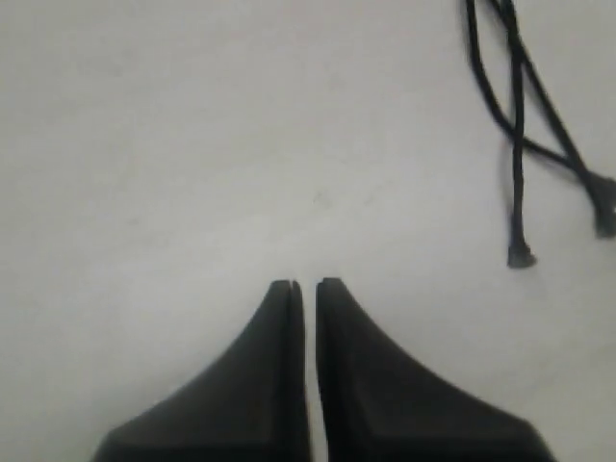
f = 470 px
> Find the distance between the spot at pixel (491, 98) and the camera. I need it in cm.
38.8
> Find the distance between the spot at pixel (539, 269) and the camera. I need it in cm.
36.8
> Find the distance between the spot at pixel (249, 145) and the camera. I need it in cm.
36.0
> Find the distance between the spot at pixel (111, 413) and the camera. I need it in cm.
31.6
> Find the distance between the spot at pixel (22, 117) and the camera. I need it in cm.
34.3
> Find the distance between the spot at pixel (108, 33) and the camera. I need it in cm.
35.9
